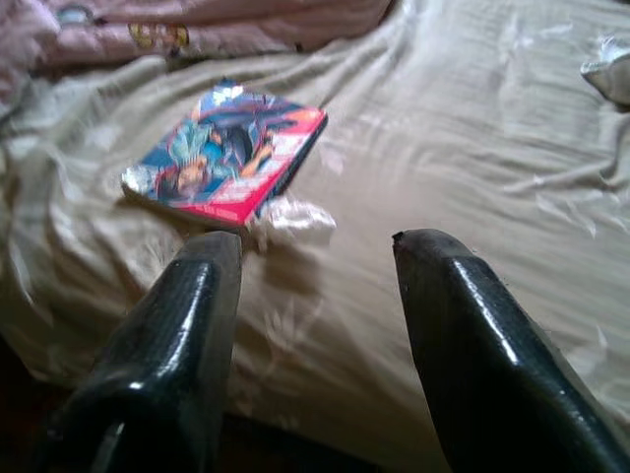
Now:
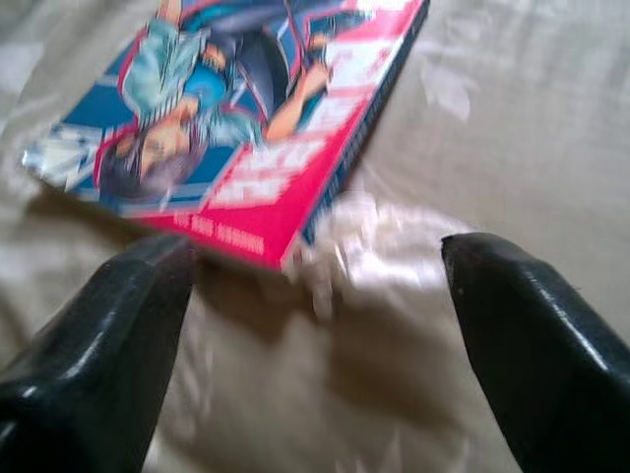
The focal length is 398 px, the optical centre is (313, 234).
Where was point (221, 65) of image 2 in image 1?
[219, 142]
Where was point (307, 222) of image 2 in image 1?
[257, 208]
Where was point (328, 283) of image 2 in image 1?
[265, 234]
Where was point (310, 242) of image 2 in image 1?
[258, 217]
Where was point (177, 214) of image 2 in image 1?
[197, 205]
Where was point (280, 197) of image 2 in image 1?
[246, 199]
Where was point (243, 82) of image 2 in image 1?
[230, 150]
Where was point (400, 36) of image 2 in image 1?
[308, 133]
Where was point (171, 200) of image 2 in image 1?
[194, 199]
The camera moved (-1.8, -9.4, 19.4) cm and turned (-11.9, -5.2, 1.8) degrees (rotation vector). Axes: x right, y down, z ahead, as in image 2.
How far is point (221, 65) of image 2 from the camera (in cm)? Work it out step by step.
In image 1: (219, 142)
Lens distortion: small
With the camera's turn undone = (219, 142) rotated by (11.9, 5.2, -1.8) degrees = (247, 54)
Parallax in x = 247 - 221 = 26 px
Pixels from centre = 247 - 313 = -66 px
Depth = (focal length × move right - pixels from centre × move ahead) / parallax = (398 × (-1.8) - (-66) × 19.4) / 26 = (-716.4 - (-1280.4)) / 26 = 564 / 26 = 21.7 cm
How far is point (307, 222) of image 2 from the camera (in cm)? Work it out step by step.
In image 1: (257, 208)
Lens distortion: small
With the camera's turn undone = (257, 208) rotated by (11.9, 5.2, -1.8) degrees = (290, 124)
Parallax in y = 124 - 222 = -98 px
Pixels from centre = 124 - 234 = -110 px
Depth = (focal length × move down - pixels from centre × move ahead) / parallax = (398 × (-9.4) - (-110) × 19.4) / (-98) = (-3741.2 - (-2134)) / (-98) = -1607.2 / (-98) = 16.4 cm
